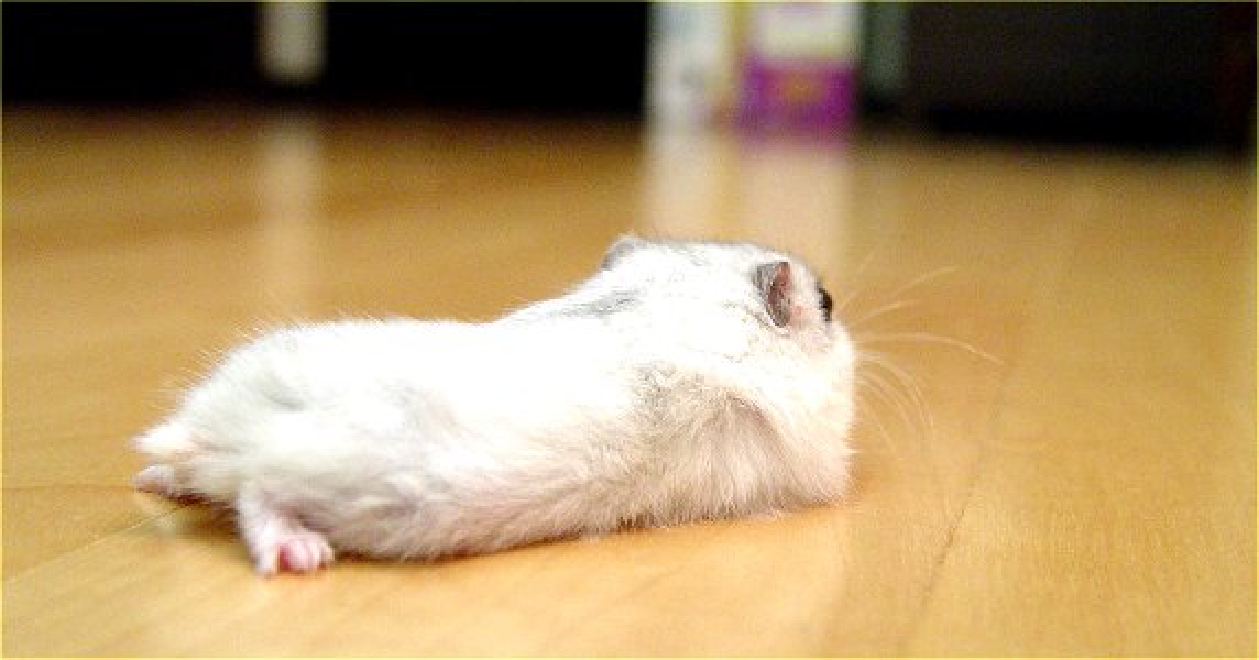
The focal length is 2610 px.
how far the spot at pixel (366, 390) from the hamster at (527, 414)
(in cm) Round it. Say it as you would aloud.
two centimetres
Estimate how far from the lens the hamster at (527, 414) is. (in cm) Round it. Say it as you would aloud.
thirty centimetres
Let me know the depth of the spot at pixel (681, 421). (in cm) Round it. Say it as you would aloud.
thirty-one centimetres
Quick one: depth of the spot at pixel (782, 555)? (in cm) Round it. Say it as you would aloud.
thirty-one centimetres
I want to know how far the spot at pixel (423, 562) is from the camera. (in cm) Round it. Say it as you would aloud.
thirty centimetres
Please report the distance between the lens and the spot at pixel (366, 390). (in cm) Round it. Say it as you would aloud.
twenty-nine centimetres
